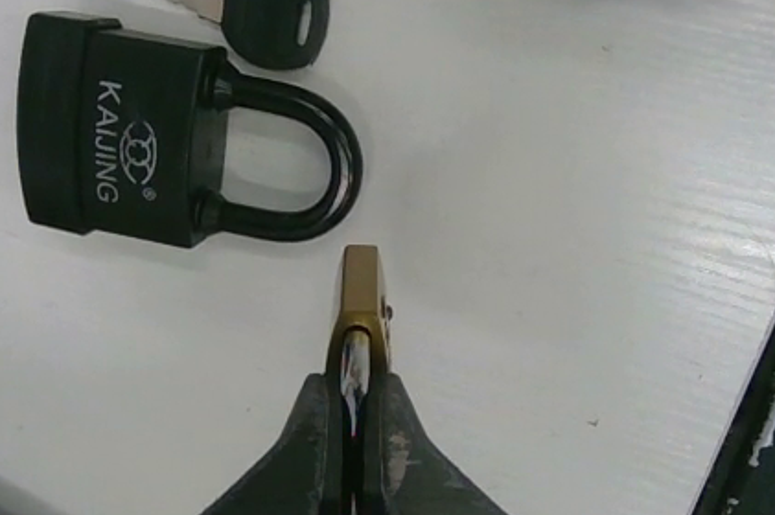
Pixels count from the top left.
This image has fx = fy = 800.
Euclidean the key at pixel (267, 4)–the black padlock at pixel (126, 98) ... 4.2 cm
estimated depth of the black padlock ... 19.6 cm
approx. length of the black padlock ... 8.8 cm
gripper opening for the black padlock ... 5.1 cm
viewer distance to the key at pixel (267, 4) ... 19.8 cm
